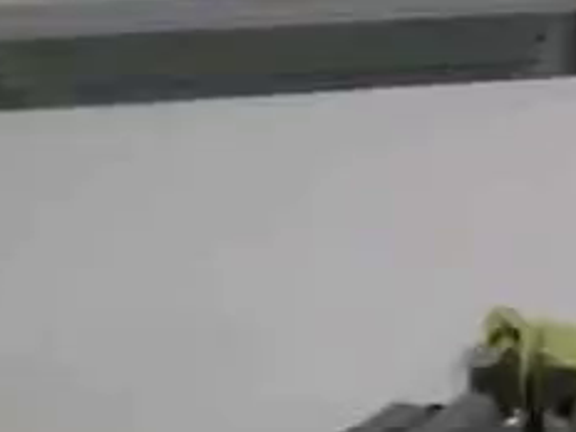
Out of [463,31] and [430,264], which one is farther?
[463,31]

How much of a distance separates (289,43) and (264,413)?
3.282 feet

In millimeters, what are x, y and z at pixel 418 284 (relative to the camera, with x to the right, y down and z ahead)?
(44, 23, 274)

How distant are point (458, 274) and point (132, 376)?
10.6 centimetres

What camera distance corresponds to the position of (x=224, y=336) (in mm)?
263

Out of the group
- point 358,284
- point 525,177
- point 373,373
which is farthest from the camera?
point 525,177

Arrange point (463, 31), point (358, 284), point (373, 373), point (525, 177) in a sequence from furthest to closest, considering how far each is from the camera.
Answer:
point (463, 31), point (525, 177), point (358, 284), point (373, 373)

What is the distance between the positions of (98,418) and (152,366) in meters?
0.02

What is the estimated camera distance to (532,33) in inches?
45.56

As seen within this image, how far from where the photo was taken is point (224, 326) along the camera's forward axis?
0.27 m

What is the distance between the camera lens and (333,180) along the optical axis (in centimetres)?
34.4

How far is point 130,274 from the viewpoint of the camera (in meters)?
0.30

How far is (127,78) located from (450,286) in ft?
3.35

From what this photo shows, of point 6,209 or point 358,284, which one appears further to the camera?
point 6,209

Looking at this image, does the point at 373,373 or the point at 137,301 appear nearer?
the point at 373,373

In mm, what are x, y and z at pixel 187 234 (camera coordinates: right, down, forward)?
(-35, 7, 319)

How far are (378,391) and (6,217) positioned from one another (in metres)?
0.18

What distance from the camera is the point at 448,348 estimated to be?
0.24 metres

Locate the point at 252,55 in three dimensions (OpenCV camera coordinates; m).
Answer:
(-0.046, -0.228, 1.200)

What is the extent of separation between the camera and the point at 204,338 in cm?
26.4

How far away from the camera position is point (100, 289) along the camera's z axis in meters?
0.29

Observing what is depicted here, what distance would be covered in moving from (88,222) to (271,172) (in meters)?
0.07

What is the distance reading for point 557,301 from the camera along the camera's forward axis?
0.26 m
